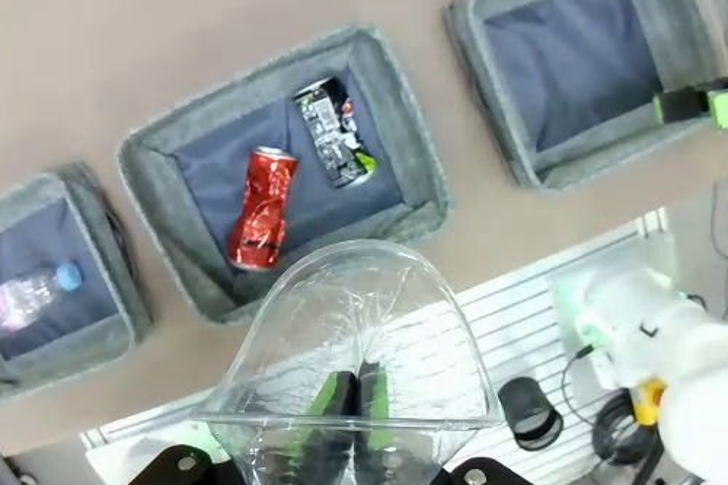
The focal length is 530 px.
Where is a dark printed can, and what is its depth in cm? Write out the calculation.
Location: (325, 104)
Edge pixels: (315, 84), (359, 182)
Apparent size = √((359 - 315)² + (182 - 84)²) = 107 px
Actual size ≈ 10.7 cm
Distance from the camera = focal length · actual size / apparent size = 530 · 10.7 / 107 = 53.0 cm
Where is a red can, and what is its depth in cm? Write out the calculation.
Location: (258, 235)
Edge pixels: (249, 268), (278, 151)
Apparent size = √((278 - 249)² + (268 - 151)²) = 121 px
Actual size ≈ 12.5 cm
Distance from the camera = focal length · actual size / apparent size = 530 · 12.5 / 121 = 54.8 cm
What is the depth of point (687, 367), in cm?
52.0
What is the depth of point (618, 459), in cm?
83.6
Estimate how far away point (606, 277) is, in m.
0.73
